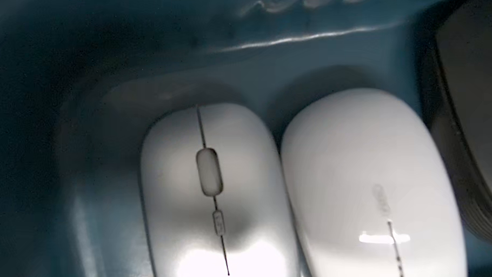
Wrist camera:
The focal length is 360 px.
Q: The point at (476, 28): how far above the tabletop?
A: It's 2.0 cm up.
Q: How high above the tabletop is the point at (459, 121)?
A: Its height is 2.5 cm.
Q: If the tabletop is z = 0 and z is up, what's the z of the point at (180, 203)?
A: It's 2.6 cm up.
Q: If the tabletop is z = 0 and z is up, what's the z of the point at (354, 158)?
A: Its height is 3.0 cm.
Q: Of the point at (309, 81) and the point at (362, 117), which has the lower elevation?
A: The point at (309, 81) is lower.
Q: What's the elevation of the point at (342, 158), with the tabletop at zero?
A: It's 2.9 cm up.
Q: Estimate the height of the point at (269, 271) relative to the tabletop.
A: Its height is 2.8 cm.
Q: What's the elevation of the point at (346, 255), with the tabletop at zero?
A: Its height is 3.1 cm.
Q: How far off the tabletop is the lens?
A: It's 15.7 cm up.
